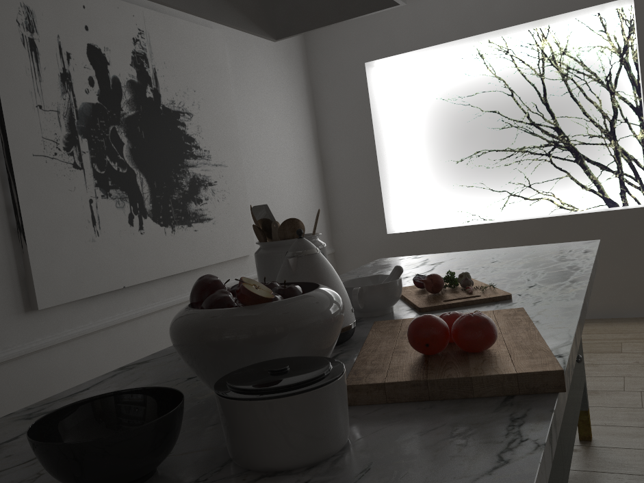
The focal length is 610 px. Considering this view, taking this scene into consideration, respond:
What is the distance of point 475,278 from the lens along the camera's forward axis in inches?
69.1

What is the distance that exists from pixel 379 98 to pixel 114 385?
3853 millimetres

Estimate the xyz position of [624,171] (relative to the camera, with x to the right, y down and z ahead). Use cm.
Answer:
(205, -48, 415)

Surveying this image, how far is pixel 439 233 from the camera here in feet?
14.3

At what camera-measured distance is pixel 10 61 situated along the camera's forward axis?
90.2 inches

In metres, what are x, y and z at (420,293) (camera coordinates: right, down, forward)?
(0.26, 0.13, 1.58)

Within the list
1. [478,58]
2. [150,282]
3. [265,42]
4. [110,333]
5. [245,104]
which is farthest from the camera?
[478,58]

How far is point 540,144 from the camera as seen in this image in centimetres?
436

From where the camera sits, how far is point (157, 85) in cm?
302

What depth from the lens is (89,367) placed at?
2531 mm

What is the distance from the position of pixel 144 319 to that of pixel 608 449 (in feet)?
6.58

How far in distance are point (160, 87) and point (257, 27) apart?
151 cm

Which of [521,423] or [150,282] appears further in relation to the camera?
[150,282]

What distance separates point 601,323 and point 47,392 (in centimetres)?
318

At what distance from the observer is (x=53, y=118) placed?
2.44 meters

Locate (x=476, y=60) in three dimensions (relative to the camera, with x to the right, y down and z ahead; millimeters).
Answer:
(1134, -1328, 4481)

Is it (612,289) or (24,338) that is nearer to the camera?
(24,338)

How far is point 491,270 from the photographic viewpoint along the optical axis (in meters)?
1.87

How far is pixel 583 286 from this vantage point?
4.71 feet

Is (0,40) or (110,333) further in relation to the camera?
(110,333)

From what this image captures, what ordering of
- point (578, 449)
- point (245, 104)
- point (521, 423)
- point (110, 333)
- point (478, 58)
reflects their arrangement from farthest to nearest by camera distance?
1. point (478, 58)
2. point (245, 104)
3. point (110, 333)
4. point (578, 449)
5. point (521, 423)

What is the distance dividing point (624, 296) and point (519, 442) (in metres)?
3.64

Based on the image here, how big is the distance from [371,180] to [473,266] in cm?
257
